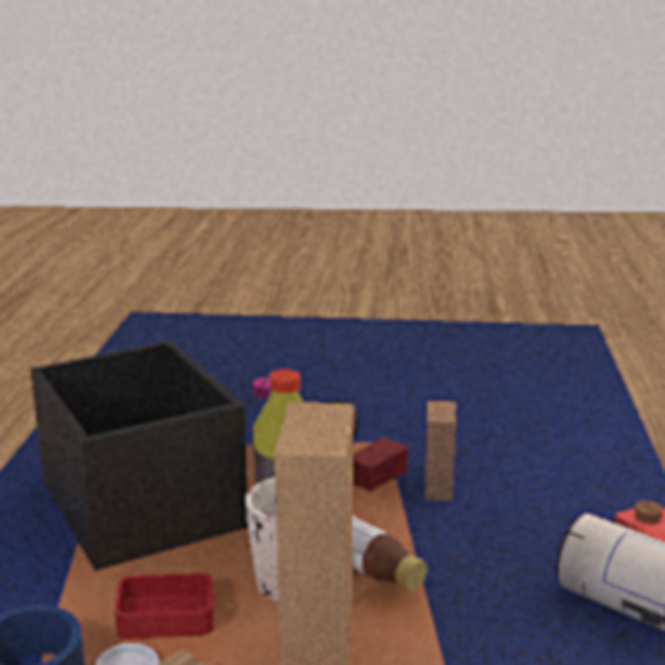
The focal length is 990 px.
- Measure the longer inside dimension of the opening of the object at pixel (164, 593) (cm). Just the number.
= 8.3
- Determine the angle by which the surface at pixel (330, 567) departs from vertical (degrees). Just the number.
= 0
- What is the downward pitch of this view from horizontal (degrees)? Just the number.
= 21
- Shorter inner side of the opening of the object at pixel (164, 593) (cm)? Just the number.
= 5.6
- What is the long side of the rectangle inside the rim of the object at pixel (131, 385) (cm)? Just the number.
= 19.6
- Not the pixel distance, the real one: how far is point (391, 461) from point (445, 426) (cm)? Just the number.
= 9.6
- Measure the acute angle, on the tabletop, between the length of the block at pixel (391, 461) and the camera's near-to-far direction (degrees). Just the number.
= 42
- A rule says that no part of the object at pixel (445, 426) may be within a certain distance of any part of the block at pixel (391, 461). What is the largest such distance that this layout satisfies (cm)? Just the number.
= 2.3
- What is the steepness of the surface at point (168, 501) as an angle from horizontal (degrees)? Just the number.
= 90
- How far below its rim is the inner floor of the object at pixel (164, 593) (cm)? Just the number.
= 2.2
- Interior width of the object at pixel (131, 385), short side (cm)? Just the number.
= 15.9
